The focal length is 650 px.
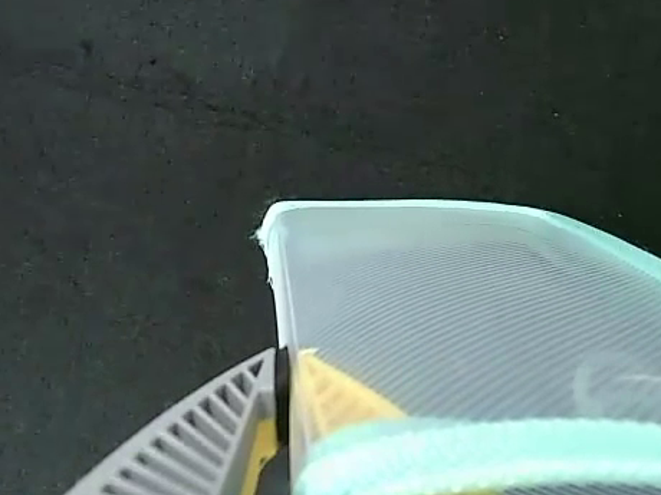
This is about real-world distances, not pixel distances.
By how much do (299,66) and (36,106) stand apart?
0.409ft

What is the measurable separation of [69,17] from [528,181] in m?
0.228

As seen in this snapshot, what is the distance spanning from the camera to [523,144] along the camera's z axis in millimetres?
303

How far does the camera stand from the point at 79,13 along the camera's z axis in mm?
312

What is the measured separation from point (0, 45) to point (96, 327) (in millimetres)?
143

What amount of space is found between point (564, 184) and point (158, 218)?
18.6 cm

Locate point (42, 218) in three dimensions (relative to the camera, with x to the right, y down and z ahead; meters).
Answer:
(-0.133, -0.013, 0.301)

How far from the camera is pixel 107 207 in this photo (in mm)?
301

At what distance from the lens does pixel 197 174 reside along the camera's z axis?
0.993 ft

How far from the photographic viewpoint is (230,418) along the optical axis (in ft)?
0.356

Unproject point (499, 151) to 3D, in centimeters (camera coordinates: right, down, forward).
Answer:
(7.7, -4.4, 30.2)

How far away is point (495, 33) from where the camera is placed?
309mm

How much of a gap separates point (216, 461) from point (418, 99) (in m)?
0.237

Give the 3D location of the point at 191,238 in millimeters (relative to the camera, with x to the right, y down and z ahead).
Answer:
(-64, -4, 299)

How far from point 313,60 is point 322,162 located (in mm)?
49

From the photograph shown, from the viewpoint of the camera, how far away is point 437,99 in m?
0.305

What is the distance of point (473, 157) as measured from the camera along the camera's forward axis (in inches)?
11.90

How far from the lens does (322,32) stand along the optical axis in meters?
0.310
